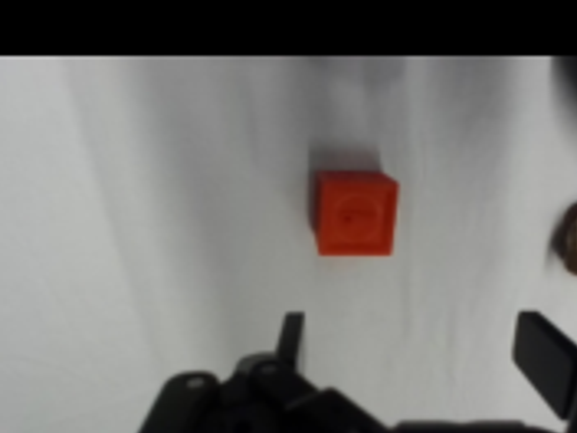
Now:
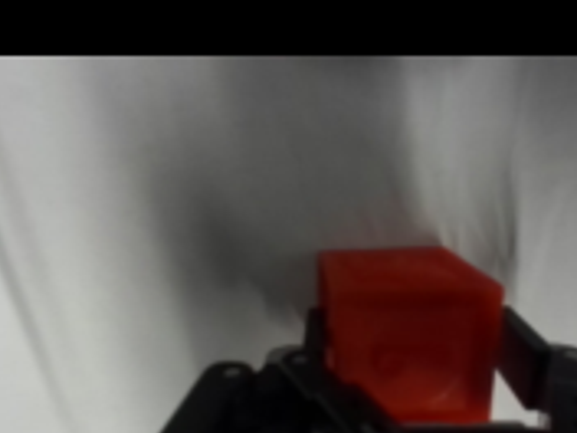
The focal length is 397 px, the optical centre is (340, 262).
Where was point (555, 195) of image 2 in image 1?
[447, 145]
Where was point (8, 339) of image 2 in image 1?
[165, 207]
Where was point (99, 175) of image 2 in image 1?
[219, 124]
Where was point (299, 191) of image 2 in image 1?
[317, 137]
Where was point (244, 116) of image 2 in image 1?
[291, 97]
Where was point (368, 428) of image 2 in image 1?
on the gripper
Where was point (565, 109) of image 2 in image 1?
[451, 101]
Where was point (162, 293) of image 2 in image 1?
[244, 187]
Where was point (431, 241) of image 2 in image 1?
[382, 166]
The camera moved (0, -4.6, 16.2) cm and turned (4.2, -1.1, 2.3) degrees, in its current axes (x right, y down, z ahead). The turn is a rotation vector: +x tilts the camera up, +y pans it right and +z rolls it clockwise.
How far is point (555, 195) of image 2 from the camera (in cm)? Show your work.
Match in image 1: (447, 145)
Lens distortion: small
Without the rotation = (447, 145) rotated by (-4.2, 1.1, -2.3) degrees = (449, 171)
Disparity in x = 449 - 555 = -106 px
Pixels from centre = 449 - 340 = 109 px
Depth = (focal length * move right - pixels from centre * move ahead) / disparity = (397 * 0 - 109 * 16.2) / (-106) = (0 - 1765.8) / (-106) = -1765.8 / (-106) = 16.7 cm
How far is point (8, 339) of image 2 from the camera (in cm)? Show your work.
Match in image 1: (165, 207)
Lens distortion: small
Without the rotation = (165, 207) rotated by (-4.2, 1.1, -2.3) degrees = (174, 244)
Disparity in x = 174 - 8 = 166 px
Pixels from centre = 174 - 340 = -166 px
Depth = (focal length * move right - pixels from centre * move ahead) / disparity = (397 * 0 - (-166) * 16.2) / 166 = (0 - (-2689.2)) / 166 = 2689.2 / 166 = 16.2 cm
